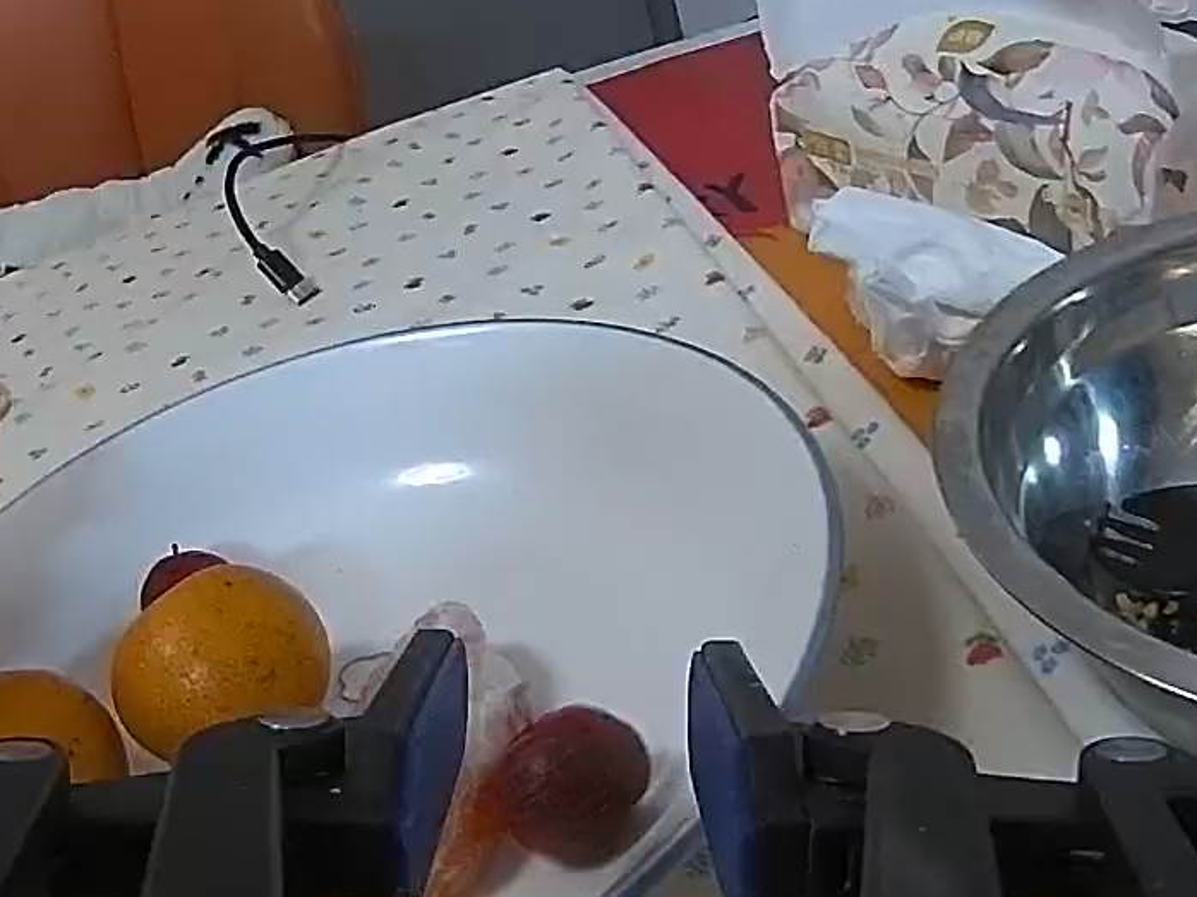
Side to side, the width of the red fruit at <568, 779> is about 2.2cm.
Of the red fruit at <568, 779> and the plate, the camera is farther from the plate.
